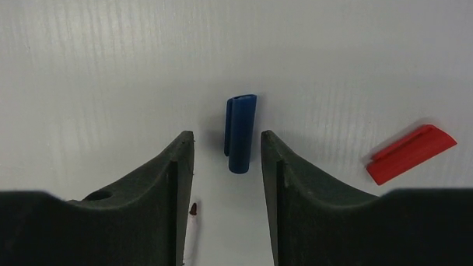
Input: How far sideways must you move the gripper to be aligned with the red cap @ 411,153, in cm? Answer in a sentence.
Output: The arm's lateral step to align the jaws with the red cap @ 411,153 is 9.0 centimeters right.
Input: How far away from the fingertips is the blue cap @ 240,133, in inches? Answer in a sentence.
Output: The distance from the fingertips to the blue cap @ 240,133 is 0.3 inches.
